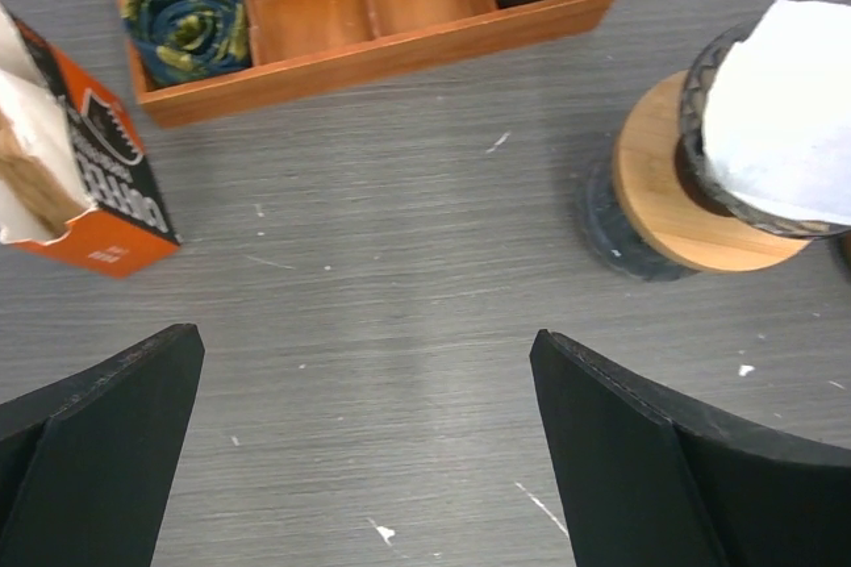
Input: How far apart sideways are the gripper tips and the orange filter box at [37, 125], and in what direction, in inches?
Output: Left by 7.4 in.
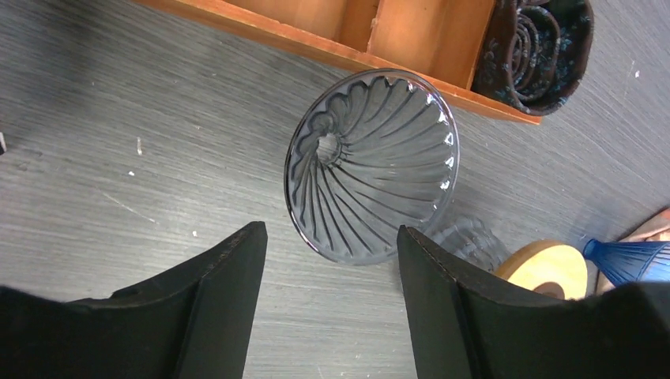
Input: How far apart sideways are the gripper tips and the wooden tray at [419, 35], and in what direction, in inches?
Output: Right by 2.7 in.
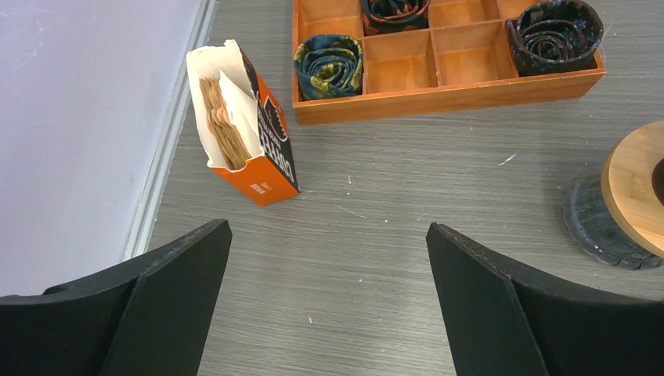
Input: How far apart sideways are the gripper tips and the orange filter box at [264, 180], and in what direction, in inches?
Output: Left by 2.6 in.
